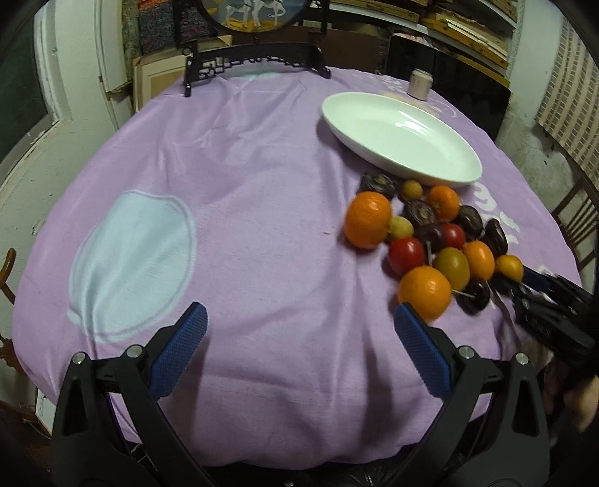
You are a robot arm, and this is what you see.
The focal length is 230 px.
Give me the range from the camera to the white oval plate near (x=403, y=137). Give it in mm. It's roughly 315 mm from the lens.
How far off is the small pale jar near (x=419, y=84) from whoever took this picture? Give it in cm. Around 48.2 cm.
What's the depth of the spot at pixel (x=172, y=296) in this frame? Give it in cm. 14.4 cm.
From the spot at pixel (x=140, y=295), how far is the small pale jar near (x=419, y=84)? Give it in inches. Somewhere around 29.5 in.
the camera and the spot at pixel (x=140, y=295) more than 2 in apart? Yes
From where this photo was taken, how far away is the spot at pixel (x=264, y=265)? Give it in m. About 0.170 m from the camera.
